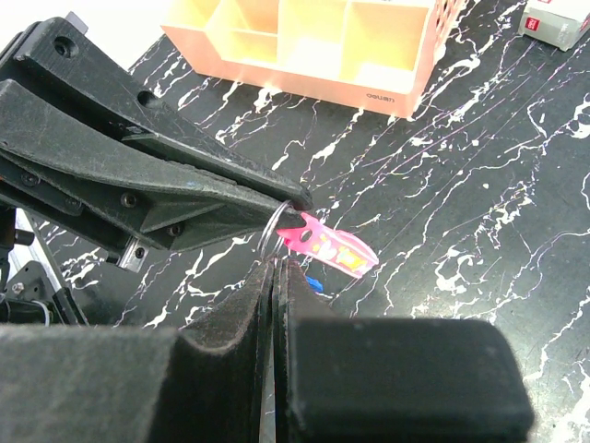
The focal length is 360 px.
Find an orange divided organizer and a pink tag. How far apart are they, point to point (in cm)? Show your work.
Orange divided organizer: pixel (365, 54), depth ≈ 41.9 cm
Pink tag: pixel (338, 249), depth ≈ 17.5 cm
Offset across the image ≈ 21.8 cm
Depth offset = 41.9 - 17.5 = 24.4 cm
Straight-line distance = √(offset across the image² + depth offset²) = √(21.8² + 24.4²) = 32.7 cm
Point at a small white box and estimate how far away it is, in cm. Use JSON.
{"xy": [556, 22], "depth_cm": 35.3}
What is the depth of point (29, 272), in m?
0.48
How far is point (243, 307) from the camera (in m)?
0.09
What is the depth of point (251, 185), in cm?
15.7
